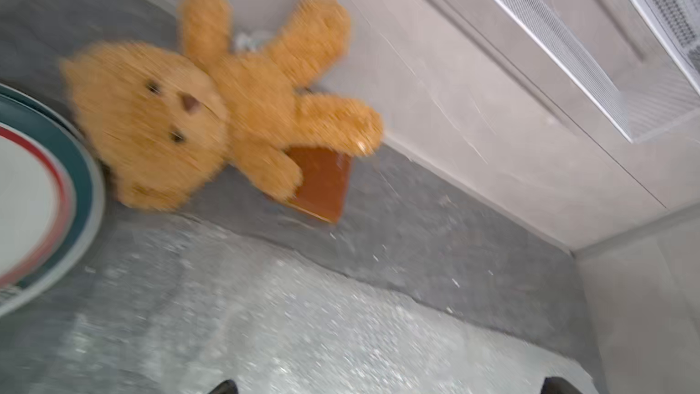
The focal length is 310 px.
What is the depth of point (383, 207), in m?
0.51
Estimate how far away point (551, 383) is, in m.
0.09
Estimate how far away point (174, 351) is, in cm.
28.0
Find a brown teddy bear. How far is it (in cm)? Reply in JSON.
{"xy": [173, 116], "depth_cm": 27.1}
